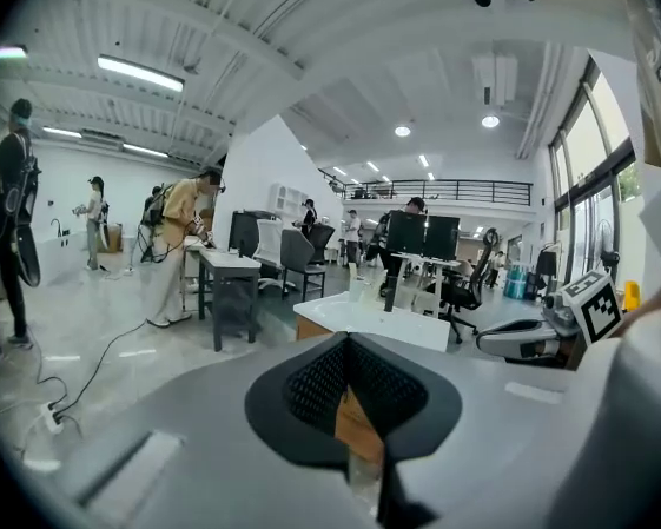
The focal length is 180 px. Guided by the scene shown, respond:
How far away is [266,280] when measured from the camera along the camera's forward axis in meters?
2.237

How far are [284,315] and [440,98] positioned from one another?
6.604 m

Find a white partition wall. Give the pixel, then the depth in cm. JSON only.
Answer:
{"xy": [262, 170], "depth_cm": 325.5}

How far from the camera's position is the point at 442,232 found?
5.359 ft

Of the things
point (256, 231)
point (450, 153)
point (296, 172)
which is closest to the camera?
point (256, 231)

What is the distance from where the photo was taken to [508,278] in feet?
11.178

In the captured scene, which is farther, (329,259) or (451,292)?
(329,259)

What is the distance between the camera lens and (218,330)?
132.9 cm

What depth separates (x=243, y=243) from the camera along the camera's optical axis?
1.696 meters

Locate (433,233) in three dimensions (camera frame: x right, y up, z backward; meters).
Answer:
(1.092, 0.316, -1.698)

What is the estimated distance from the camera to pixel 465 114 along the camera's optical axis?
3.466 meters

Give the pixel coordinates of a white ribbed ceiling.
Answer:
(318, 22)

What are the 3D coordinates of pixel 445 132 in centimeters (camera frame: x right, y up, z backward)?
(397.8, 457.1, -446.2)

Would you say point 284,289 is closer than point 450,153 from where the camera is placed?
Yes

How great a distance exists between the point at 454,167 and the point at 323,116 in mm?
5386

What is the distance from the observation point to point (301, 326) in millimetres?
790

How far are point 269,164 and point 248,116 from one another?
4.339 ft

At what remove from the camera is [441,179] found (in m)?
5.099

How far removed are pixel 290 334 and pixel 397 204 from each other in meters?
5.916

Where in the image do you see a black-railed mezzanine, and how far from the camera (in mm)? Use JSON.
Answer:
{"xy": [437, 191], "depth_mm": 5546}
